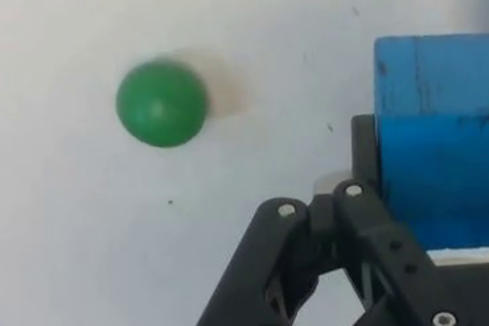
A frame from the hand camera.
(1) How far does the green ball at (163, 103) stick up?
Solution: I'd say 4.0 cm.
